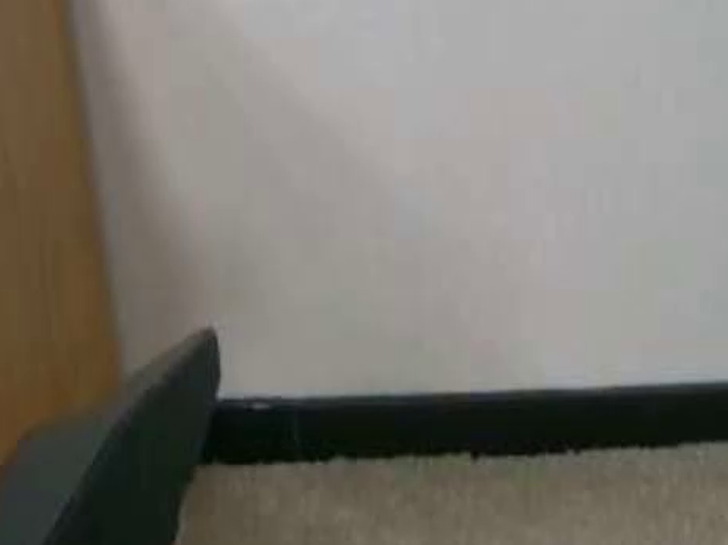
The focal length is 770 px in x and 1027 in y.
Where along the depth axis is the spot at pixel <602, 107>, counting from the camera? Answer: 644 mm.
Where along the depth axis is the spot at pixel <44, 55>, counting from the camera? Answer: 594 mm.
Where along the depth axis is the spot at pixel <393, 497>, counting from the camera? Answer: 739 mm.
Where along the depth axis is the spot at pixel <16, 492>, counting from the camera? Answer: 104 mm.
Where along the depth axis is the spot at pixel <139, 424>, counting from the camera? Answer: 116 mm.
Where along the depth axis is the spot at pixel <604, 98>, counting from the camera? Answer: 640 mm.
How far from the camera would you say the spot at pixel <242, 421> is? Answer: It's about 775 mm away.
